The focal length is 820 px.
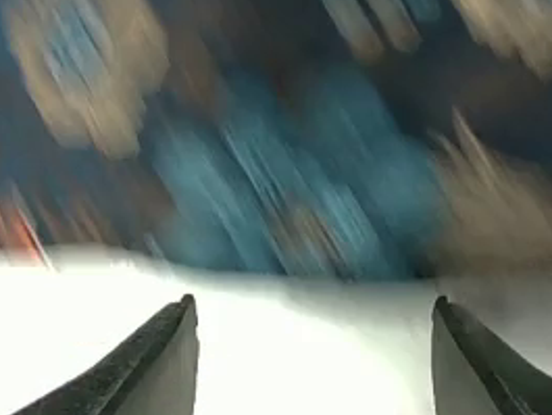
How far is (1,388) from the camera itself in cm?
23.7

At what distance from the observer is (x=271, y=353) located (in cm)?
17.7

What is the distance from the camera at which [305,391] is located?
174mm

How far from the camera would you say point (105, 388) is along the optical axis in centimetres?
10.4

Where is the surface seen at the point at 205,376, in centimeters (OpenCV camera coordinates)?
(-1.6, 3.9, 19.0)

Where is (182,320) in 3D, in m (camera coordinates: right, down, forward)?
(-0.015, 0.019, 0.138)

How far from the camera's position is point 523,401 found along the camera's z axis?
3.74 inches

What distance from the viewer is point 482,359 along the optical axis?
11.1 cm

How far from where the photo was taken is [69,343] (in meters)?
0.215

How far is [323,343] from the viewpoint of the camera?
0.552 ft

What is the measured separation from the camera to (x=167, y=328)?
13.1 centimetres

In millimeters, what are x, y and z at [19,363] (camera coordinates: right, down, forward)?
(-71, 43, 229)
